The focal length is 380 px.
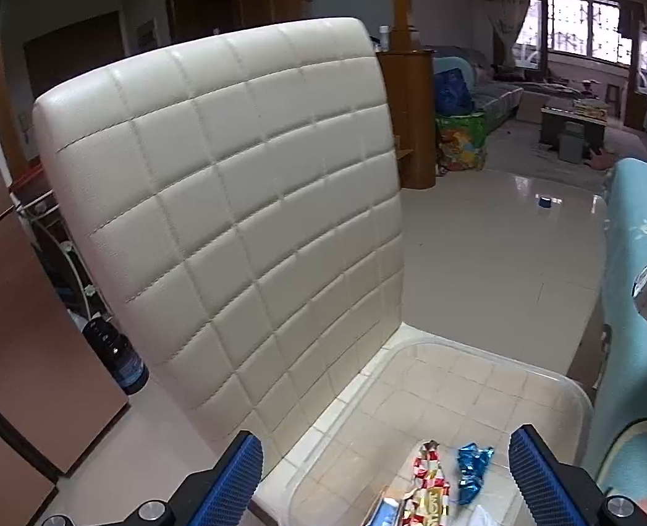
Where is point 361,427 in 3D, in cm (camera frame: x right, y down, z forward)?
(3.6, 16.9, 36.6)

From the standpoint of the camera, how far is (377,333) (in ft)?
1.960

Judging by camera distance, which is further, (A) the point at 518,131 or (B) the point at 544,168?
(A) the point at 518,131

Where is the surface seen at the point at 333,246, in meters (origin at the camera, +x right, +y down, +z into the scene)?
(0.012, -0.019, 0.462)

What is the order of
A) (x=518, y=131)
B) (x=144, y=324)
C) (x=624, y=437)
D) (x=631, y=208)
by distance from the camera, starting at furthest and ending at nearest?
(x=518, y=131)
(x=631, y=208)
(x=144, y=324)
(x=624, y=437)

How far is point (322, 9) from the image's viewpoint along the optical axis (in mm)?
2209

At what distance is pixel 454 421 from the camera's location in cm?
43.4

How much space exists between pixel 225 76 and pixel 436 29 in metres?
4.619

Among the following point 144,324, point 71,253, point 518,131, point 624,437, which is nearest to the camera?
point 624,437

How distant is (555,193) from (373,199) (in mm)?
2172

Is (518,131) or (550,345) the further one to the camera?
(518,131)

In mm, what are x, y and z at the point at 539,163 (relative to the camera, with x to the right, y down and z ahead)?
(1637, -853, 2569)

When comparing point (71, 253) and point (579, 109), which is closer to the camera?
point (71, 253)

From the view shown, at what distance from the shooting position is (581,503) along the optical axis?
0.185 ft

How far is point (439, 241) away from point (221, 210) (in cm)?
155.2

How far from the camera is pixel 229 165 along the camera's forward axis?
1.110ft

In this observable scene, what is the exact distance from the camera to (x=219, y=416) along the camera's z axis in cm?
36.2

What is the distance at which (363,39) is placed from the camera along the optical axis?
42.0 cm

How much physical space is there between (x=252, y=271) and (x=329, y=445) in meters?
0.183

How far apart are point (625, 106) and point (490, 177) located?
153.57 inches

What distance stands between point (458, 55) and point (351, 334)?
4766 mm

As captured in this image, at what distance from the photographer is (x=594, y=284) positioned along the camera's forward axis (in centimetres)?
132.5

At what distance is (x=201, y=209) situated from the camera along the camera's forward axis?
32.1 centimetres
